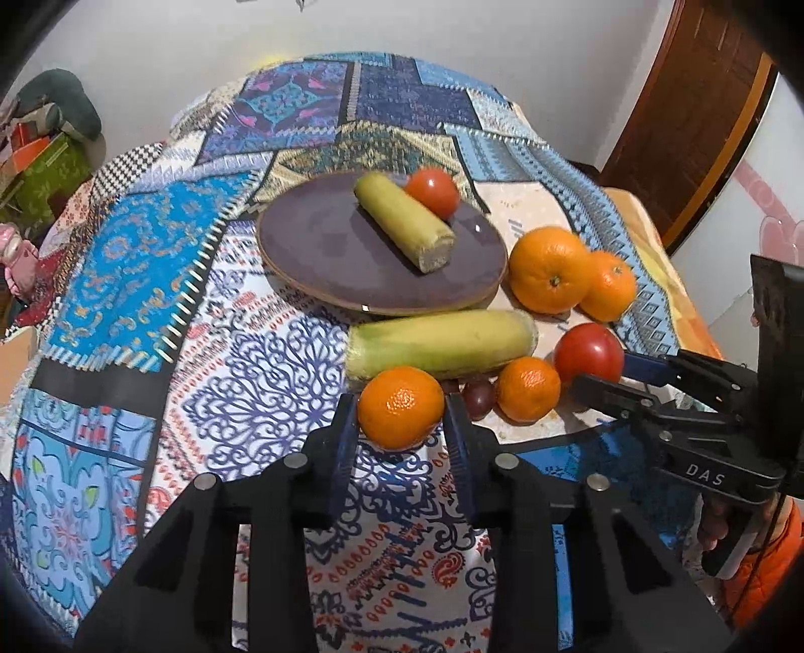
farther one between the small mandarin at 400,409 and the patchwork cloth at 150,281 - the patchwork cloth
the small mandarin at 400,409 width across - 3 centimeters
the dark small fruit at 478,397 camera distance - 16 centimeters
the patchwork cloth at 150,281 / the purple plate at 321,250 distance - 14 centimeters
